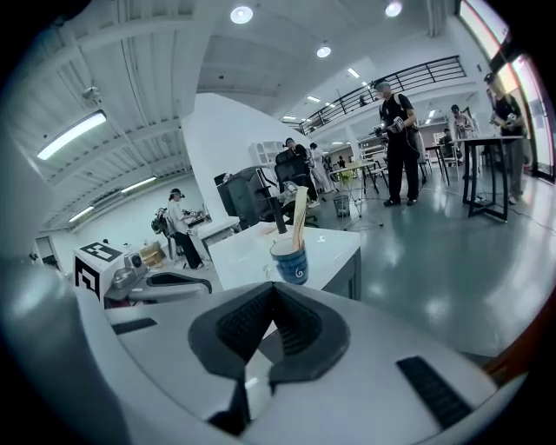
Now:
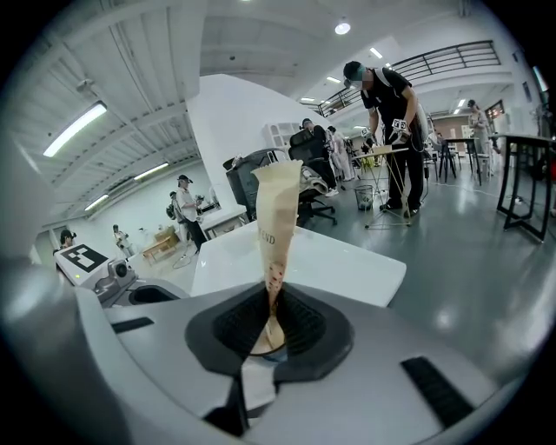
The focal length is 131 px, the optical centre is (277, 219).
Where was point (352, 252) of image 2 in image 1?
[328, 233]
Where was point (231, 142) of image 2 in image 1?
[220, 159]
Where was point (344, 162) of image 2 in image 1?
[324, 177]
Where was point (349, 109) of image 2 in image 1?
[328, 127]
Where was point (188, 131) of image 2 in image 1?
[178, 147]
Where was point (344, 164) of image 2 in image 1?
[324, 178]
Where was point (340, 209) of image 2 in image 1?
[322, 217]
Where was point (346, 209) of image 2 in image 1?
[327, 217]
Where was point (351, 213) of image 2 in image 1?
[331, 220]
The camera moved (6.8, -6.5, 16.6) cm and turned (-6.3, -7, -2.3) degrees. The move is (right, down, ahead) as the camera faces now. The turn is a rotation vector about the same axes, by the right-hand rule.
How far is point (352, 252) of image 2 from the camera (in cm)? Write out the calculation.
Match in image 1: (328, 233)
Lens distortion: too large to triangulate
Depth by eye ~ 27.7 cm
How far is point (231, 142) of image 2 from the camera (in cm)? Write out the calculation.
Match in image 1: (220, 159)
Lens distortion: too large to triangulate
Depth by eye ~ 229.8 cm
